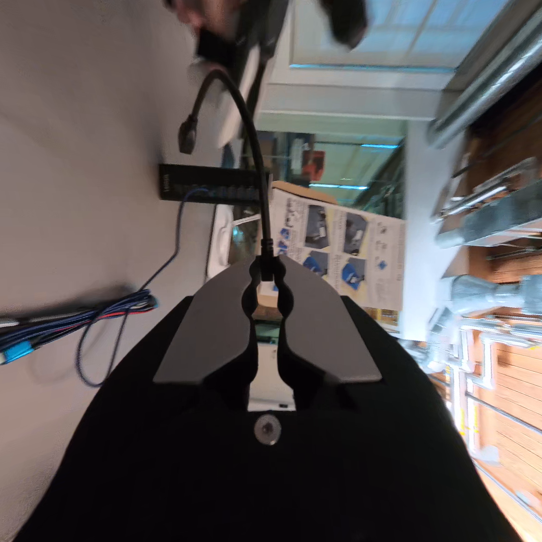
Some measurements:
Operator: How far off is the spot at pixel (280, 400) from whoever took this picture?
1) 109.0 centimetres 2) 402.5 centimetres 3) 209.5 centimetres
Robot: 2) 402.5 centimetres
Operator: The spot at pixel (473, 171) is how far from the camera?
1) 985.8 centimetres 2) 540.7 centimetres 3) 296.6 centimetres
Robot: 3) 296.6 centimetres
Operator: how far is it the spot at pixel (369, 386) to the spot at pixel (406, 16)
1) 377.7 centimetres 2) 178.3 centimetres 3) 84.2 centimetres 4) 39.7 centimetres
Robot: 1) 377.7 centimetres
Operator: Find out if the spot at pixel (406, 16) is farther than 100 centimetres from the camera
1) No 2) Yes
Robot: 2) Yes
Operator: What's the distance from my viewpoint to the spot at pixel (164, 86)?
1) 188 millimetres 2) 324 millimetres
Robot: 2) 324 millimetres
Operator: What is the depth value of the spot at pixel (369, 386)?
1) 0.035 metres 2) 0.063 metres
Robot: 2) 0.063 metres
